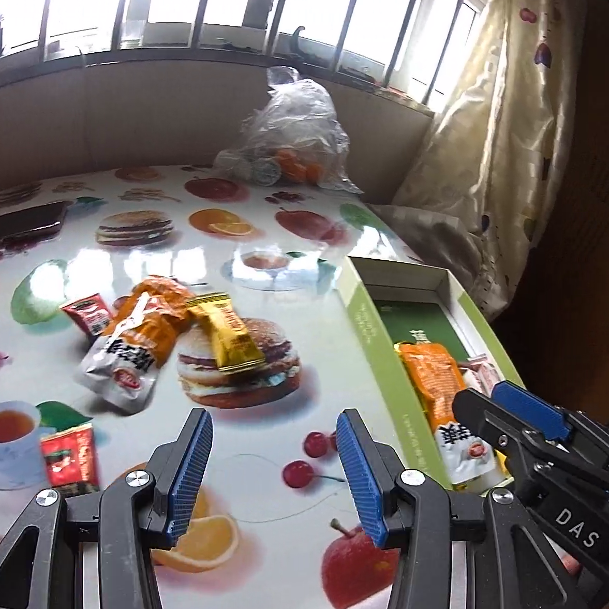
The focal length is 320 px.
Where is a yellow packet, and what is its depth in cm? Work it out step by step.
Pixel: (235, 349)
Endpoints: (210, 340), (244, 323)
Span in the image = √((244 - 210)² + (340 - 323)²) = 38 px
True span ≈ 2.8 cm
Distance from the camera = focal length · true span / span in the image = 320 · 2.8 / 38 = 23.6 cm
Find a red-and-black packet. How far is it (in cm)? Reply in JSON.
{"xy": [68, 452], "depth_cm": 15.6}
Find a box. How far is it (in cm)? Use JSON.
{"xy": [433, 293], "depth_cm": 35.1}
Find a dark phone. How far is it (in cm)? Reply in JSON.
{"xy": [39, 221], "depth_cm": 29.8}
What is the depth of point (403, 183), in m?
0.666
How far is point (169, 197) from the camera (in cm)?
39.5
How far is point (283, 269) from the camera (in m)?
0.326
